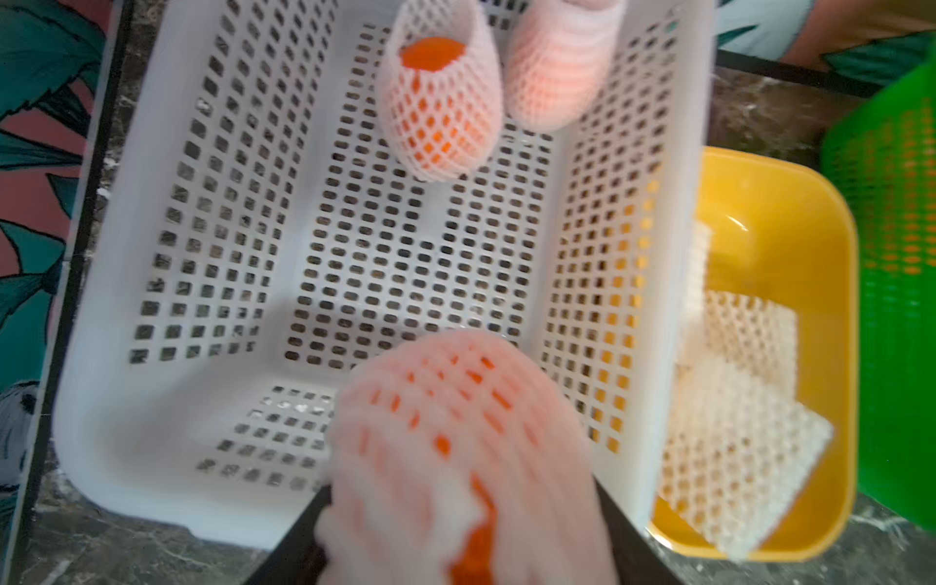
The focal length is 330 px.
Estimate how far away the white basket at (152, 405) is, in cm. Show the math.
Actual span ≈ 26.4 cm
Edge pixels: (88, 274), (671, 274)
Span in the image = 671 − 88 = 583 px
Distance = focal length × actual span / span in the image = 330 × 26.4 / 583 = 14.9 cm
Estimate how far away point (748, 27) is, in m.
0.310
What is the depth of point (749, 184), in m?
0.247
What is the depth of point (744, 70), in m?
0.310
